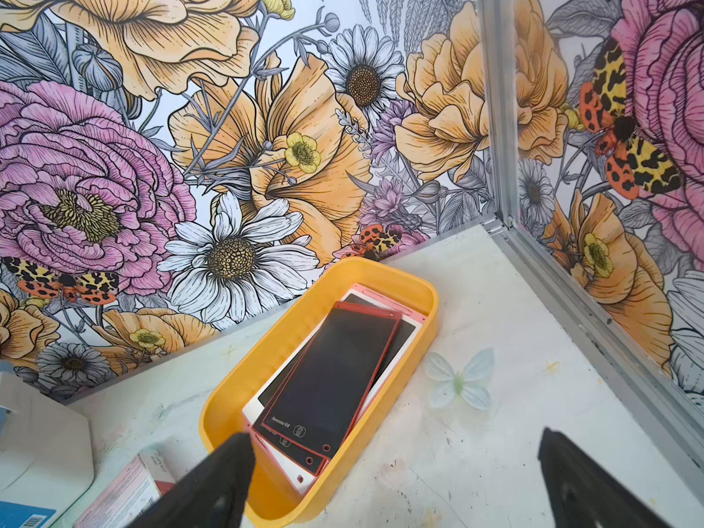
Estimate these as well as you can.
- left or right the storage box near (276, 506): Left.
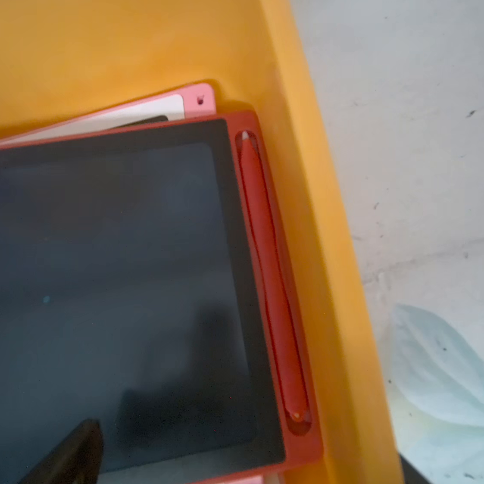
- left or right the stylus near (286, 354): Right.
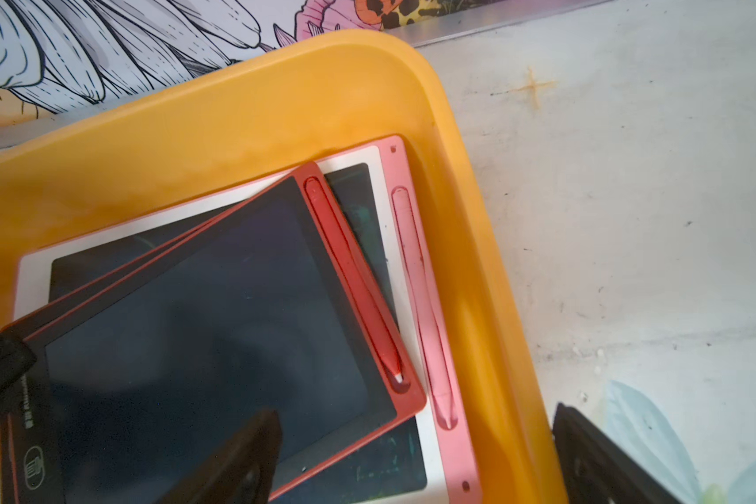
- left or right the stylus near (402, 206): Left.
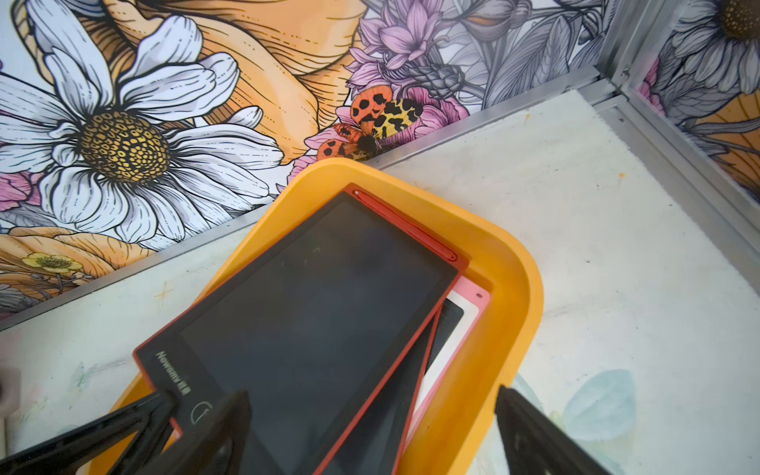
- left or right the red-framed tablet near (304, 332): Left.
